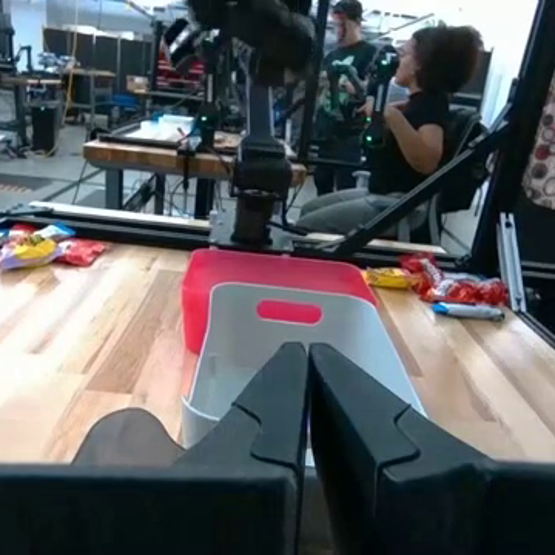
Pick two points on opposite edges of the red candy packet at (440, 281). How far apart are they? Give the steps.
Actual size ≈ 13.8 cm
Edge pixels: (404, 269), (500, 303)
Apparent size = √((500 − 404)² + (303 − 269)²) = 102 px
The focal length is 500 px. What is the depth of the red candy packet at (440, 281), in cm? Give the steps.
Depth = focal length × actual size ÷ apparent size = 500 × 13.8 ÷ 102 = 67.6 cm
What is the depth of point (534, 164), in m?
3.44
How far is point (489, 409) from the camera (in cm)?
44.2
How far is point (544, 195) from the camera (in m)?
3.36
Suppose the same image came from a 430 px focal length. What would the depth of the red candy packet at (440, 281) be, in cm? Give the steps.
Depth = focal length × actual size ÷ apparent size = 430 × 13.8 ÷ 102 = 58.2 cm
